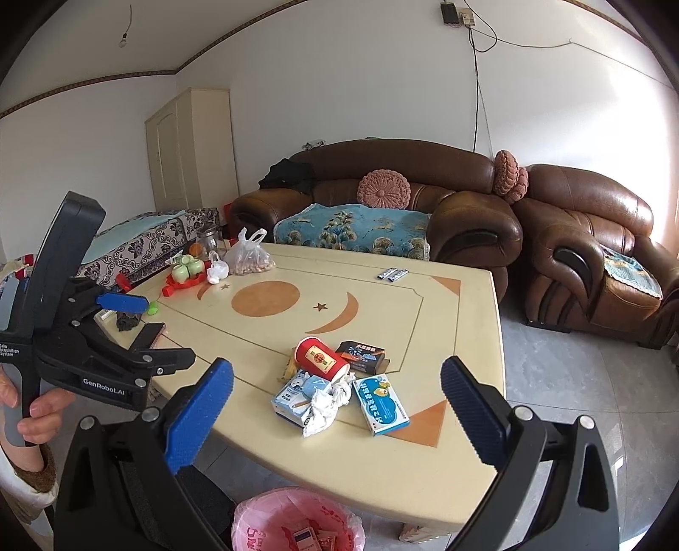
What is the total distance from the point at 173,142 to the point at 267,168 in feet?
4.138

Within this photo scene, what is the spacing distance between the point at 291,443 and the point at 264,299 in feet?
1.489

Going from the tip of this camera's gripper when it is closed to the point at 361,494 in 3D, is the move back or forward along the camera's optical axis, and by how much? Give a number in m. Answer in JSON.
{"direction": "forward", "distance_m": 0.141}

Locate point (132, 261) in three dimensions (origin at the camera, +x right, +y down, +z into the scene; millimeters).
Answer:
(-1475, -179, 1459)

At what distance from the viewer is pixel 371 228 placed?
1388mm

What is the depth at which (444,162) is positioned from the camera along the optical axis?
1.524m

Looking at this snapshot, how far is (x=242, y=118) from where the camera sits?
2306 mm

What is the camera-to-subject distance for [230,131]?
8.065 ft

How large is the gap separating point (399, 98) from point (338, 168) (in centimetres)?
78.8

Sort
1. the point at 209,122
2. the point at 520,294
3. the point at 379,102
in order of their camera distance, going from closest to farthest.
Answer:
the point at 520,294, the point at 379,102, the point at 209,122

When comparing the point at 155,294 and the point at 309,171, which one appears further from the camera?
the point at 309,171

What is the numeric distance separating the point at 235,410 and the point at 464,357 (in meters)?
0.456

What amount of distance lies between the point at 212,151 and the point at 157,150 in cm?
100.3

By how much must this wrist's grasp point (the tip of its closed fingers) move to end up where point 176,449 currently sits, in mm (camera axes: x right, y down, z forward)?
(-52, 15, -71)

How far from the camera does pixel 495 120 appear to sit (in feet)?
4.520

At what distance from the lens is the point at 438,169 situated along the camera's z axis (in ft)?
5.084

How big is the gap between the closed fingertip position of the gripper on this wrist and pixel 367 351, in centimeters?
37.5

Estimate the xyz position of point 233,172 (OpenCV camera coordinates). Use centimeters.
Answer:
(-121.0, -134.0, 268.1)

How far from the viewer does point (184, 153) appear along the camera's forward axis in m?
2.237

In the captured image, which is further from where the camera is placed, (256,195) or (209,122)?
(209,122)

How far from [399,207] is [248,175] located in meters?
1.871

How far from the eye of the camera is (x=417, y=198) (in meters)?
1.625

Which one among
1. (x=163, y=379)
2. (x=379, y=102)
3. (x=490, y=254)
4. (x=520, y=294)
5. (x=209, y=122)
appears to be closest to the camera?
(x=163, y=379)

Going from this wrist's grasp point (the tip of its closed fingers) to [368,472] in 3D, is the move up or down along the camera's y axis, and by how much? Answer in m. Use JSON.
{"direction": "down", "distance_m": 0.228}

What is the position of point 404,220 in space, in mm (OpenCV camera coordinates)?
(390, -380, 1437)

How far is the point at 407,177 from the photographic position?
5.465ft

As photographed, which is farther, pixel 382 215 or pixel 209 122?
pixel 209 122
